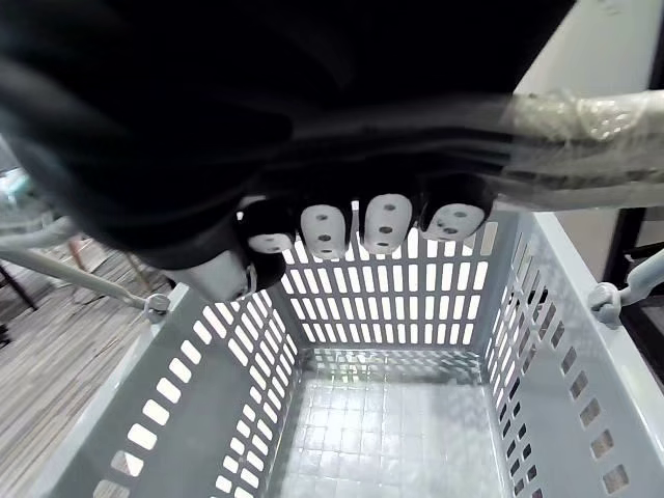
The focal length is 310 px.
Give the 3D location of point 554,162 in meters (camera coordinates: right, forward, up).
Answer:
(0.051, 0.069, 0.022)

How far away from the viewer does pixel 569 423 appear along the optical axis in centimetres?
14.4

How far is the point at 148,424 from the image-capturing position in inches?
7.06

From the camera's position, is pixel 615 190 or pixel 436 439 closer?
pixel 615 190

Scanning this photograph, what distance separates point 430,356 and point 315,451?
157 mm

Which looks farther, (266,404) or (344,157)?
(266,404)

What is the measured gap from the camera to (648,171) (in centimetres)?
6.7

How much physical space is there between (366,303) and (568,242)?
0.189 meters

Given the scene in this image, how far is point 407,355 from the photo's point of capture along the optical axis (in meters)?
0.361

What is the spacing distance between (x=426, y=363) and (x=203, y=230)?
0.335 metres

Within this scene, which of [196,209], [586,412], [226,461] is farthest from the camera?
[226,461]

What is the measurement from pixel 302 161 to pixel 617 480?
0.153 metres

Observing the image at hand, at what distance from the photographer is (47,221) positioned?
180 mm

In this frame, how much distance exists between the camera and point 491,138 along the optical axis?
0.068 meters

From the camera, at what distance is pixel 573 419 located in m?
0.139

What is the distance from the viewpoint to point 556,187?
74mm

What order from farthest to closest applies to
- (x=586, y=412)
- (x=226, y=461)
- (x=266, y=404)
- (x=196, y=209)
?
(x=266, y=404) → (x=226, y=461) → (x=586, y=412) → (x=196, y=209)

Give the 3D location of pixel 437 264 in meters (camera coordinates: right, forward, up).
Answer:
(0.100, 0.274, -0.002)

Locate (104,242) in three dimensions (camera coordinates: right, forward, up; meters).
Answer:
(-0.046, 0.066, 0.004)

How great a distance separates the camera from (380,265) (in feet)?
0.937

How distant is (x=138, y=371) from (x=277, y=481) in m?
0.217

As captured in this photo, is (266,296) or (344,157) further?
(266,296)

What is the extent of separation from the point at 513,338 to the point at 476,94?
234mm
